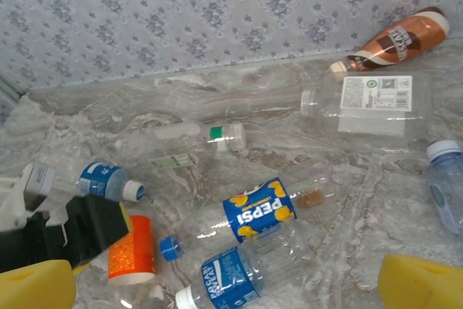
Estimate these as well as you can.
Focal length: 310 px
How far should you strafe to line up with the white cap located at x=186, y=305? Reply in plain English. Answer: The horizontal offset in the image from the tool tip to the white cap located at x=186, y=305 is 4.1 cm left.
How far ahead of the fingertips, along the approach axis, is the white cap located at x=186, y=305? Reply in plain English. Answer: Along the tool axis, the white cap located at x=186, y=305 sits beyond the tool tip by 16.8 cm.
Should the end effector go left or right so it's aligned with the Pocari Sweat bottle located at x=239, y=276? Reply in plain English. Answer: To grasp the Pocari Sweat bottle located at x=239, y=276, the jaws have to slide right.
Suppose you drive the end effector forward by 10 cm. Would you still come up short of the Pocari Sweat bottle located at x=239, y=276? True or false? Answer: True.
